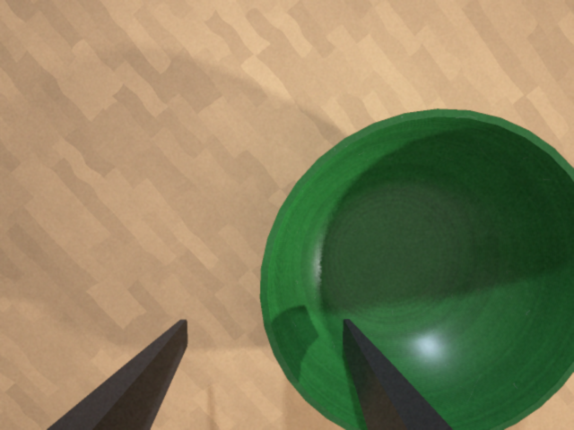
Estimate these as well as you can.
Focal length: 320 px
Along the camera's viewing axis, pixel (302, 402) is 195mm out.
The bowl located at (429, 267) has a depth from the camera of 182mm.
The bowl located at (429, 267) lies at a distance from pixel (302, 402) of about 112mm.
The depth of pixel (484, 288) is 171mm.
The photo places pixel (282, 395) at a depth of 194mm.
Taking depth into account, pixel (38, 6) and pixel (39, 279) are 148mm apart.
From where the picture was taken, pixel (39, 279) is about 183mm away.
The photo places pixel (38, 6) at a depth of 166mm.
